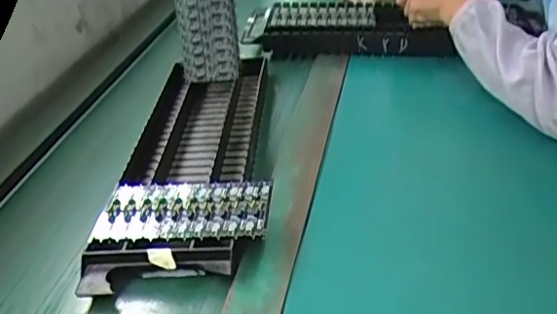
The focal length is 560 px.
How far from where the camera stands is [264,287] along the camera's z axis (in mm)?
484

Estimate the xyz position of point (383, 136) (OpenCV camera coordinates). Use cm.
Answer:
(18.9, -3.8, 101.9)

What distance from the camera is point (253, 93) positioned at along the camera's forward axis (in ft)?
2.482

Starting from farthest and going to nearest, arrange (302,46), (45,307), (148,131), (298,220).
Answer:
(302,46)
(148,131)
(298,220)
(45,307)

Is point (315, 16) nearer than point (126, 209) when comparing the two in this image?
No

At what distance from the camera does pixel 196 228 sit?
513mm

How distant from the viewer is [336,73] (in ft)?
2.534

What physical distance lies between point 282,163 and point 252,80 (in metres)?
0.183

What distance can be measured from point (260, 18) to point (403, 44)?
232mm

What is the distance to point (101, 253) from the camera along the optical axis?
509mm

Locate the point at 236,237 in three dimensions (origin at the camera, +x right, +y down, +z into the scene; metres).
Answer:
(-0.038, 0.072, 0.504)

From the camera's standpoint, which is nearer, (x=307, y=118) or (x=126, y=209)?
(x=126, y=209)

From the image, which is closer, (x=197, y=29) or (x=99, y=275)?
(x=99, y=275)

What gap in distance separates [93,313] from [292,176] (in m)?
0.234

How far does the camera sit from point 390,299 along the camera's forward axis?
94.9cm

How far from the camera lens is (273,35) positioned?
0.840 meters

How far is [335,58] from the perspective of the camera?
0.807m

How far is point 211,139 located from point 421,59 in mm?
339

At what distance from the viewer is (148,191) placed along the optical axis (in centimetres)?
56.0

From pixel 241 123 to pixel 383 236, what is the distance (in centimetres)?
31.6

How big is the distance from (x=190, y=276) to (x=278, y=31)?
441mm

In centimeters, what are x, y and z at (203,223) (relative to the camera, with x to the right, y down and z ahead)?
(-6.9, 6.1, 51.7)

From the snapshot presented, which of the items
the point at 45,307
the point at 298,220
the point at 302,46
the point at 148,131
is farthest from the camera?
the point at 302,46
